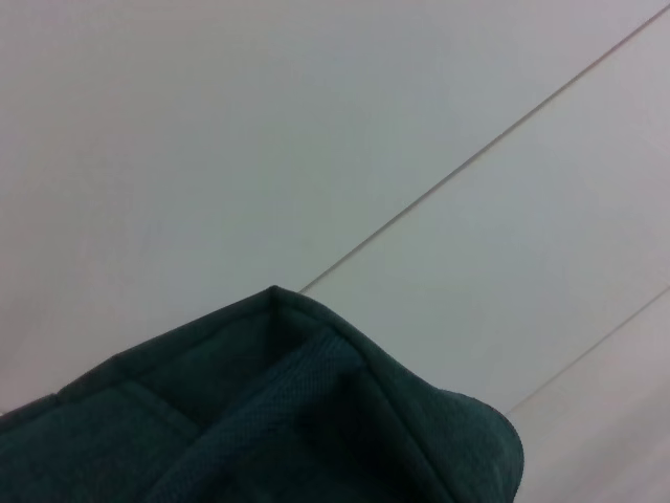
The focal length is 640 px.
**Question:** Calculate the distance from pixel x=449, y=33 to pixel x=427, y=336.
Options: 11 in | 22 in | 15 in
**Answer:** 11 in

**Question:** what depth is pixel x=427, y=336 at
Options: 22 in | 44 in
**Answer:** 22 in

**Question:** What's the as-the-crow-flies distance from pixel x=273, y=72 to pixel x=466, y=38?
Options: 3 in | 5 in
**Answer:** 5 in

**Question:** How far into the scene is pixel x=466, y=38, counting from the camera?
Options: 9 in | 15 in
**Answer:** 15 in

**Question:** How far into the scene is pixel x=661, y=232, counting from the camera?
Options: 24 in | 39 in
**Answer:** 24 in

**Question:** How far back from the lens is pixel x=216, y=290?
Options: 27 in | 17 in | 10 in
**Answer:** 17 in

